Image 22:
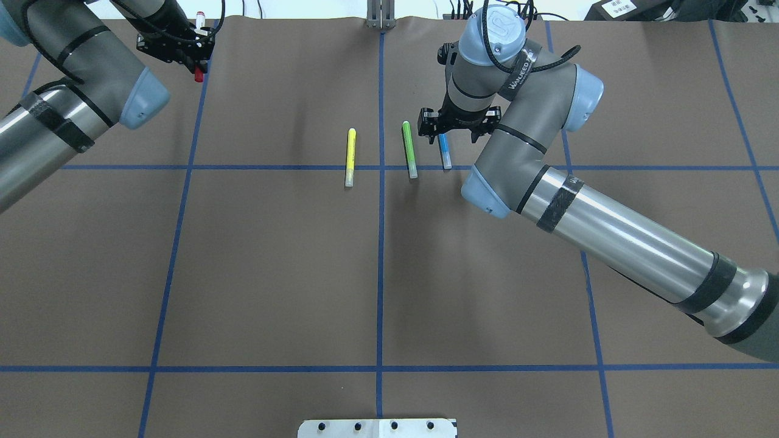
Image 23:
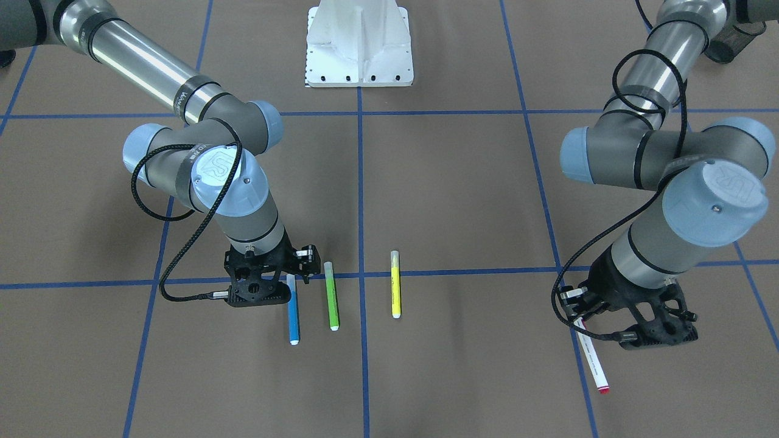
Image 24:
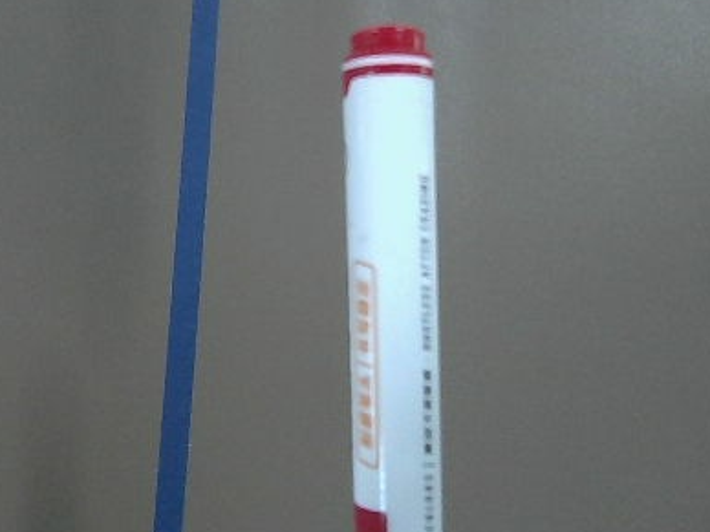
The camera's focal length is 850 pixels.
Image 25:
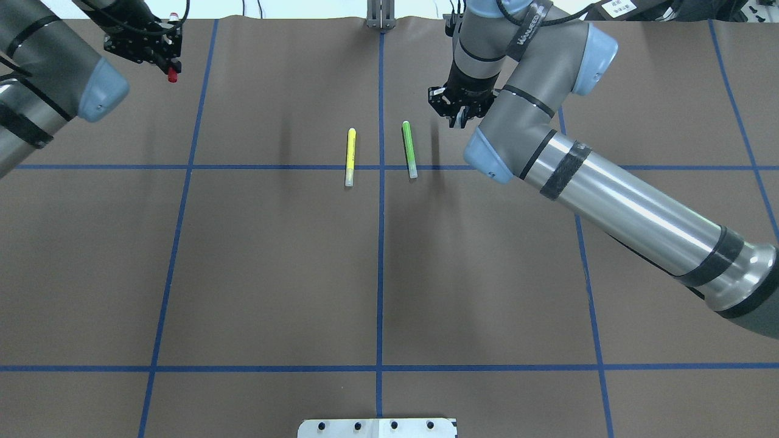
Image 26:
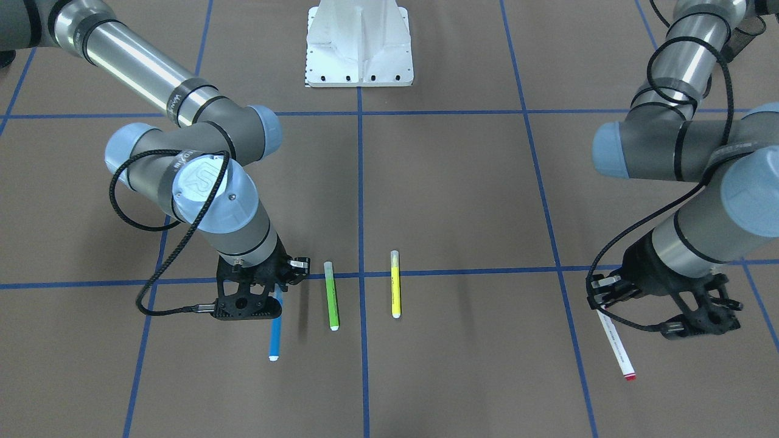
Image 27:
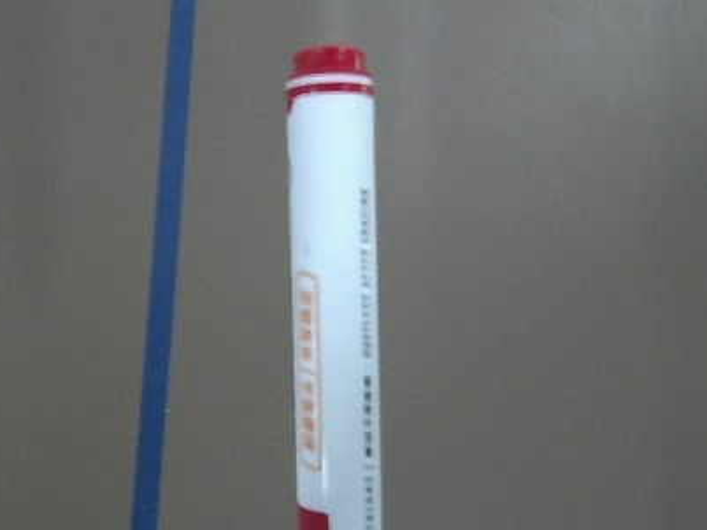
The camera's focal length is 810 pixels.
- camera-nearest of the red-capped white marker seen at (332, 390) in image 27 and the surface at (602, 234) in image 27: The red-capped white marker seen at (332, 390) in image 27
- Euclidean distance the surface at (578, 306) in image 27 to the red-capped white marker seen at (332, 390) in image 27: 24.3 cm
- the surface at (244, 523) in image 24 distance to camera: 31.7 cm
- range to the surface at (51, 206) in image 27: 32.3 cm
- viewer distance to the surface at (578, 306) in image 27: 36.4 cm
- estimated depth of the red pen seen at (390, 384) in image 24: 13.4 cm
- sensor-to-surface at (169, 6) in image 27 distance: 34.1 cm
